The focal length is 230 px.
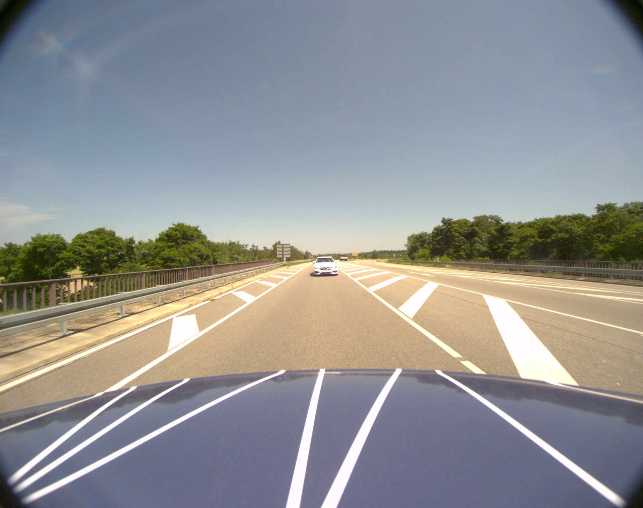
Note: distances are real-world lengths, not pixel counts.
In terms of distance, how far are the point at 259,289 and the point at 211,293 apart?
224 centimetres

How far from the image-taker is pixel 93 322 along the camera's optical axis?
574 centimetres

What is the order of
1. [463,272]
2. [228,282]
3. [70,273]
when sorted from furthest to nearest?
[70,273], [463,272], [228,282]

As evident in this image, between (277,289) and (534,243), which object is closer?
(277,289)

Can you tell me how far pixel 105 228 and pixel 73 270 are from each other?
11110mm

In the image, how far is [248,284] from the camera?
1362 cm

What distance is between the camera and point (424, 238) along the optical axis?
55.5 m

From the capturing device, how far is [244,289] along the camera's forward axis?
1170cm

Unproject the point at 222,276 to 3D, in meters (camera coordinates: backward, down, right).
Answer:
(-12.25, 1.08, -5.45)

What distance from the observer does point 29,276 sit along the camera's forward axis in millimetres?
35168

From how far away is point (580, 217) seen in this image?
3705 cm

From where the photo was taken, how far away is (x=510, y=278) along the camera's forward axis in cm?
1480

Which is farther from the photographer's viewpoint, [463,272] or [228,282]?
[463,272]

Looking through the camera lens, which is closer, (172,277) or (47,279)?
(172,277)

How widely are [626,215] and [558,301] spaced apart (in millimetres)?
40916

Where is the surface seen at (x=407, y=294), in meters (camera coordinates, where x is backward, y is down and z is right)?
(-9.05, 1.51, 3.38)

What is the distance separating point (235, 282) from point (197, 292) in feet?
12.3

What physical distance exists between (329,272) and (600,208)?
52.1m

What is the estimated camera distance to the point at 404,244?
7605cm

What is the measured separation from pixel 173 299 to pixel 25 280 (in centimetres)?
4882

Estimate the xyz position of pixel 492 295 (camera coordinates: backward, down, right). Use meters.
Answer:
(-8.65, 1.51, 6.48)

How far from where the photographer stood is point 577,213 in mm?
43370

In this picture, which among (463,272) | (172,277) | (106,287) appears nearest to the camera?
(106,287)
